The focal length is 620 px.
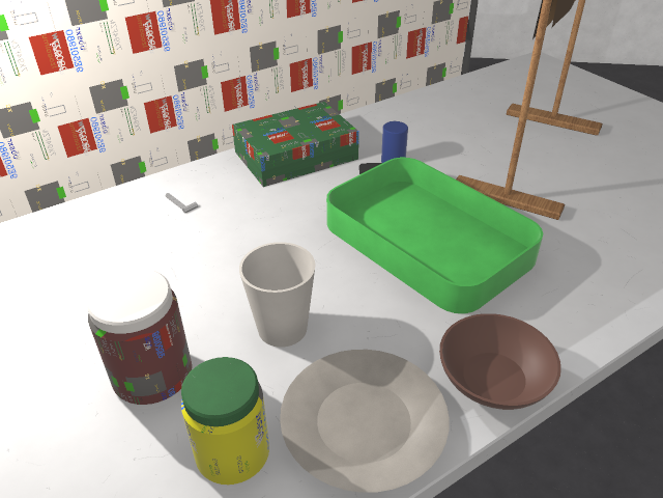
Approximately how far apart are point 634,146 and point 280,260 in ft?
2.22

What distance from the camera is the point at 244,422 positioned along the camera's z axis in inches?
20.32

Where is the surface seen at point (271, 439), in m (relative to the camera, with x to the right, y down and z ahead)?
(-0.058, 0.186, 0.602)

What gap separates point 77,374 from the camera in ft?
2.19

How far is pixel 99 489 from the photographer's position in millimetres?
564

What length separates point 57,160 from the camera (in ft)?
3.65

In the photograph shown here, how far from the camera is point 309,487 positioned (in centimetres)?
56.3

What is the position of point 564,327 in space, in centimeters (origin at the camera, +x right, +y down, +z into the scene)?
(26.9, 9.0, 71.3)

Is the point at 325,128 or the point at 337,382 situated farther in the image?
the point at 325,128

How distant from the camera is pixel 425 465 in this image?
1.846 feet

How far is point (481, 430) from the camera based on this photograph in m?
0.61

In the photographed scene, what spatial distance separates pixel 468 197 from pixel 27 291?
593mm

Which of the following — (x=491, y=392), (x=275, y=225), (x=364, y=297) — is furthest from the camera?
(x=275, y=225)

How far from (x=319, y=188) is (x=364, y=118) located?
0.23 m

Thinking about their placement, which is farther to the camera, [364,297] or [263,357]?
[364,297]

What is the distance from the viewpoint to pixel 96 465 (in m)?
0.58

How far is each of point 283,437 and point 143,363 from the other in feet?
0.50
